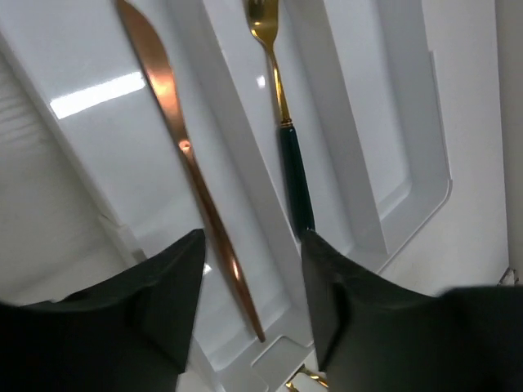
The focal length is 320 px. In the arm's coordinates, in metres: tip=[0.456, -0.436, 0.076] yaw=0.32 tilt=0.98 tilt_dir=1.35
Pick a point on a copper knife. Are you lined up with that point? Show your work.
Copper knife: at (172, 122)
Where the gripper would land if lowered vertically: (208, 223)
Error right in the picture ≈ -0.020 m
Error up in the picture ≈ 0.055 m
Picture right, in the arm's axes = (cos(yaw), sin(yaw)) = (cos(0.32), sin(0.32)) = (0.949, 0.315)
Picture up, in the arm's axes = (-sin(yaw), cos(yaw)) = (-0.315, 0.949)
Move = error right × picture right + error up × picture up = -0.020 × (0.949, 0.315) + 0.055 × (-0.315, 0.949) = (-0.036, 0.046) m
Goal = tip + move = (0.456, -0.436) + (-0.036, 0.046) = (0.420, -0.390) m
Length of the move = √((-0.036)² + 0.046²) = 0.058 m
Lined up (within 0.02 m)? 0.058 ≥ 0.02, so no
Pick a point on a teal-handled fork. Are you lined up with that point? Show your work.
Teal-handled fork: at (294, 175)
Where the gripper would land if lowered vertically: (208, 223)
Error right in the picture ≈ 0.064 m
Error up in the picture ≈ 0.026 m
Picture right, in the arm's axes = (cos(yaw), sin(yaw)) = (cos(0.32), sin(0.32)) = (0.949, 0.315)
Picture up, in the arm's axes = (-sin(yaw), cos(yaw)) = (-0.315, 0.949)
Move = error right × picture right + error up × picture up = 0.064 × (0.949, 0.315) + 0.026 × (-0.315, 0.949) = (0.053, 0.045) m
Goal = tip + move = (0.456, -0.436) + (0.053, 0.045) = (0.509, -0.391) m
Length of the move = √(0.053² + 0.045²) = 0.070 m
Lined up (within 0.02 m)? 0.070 ≥ 0.02, so no
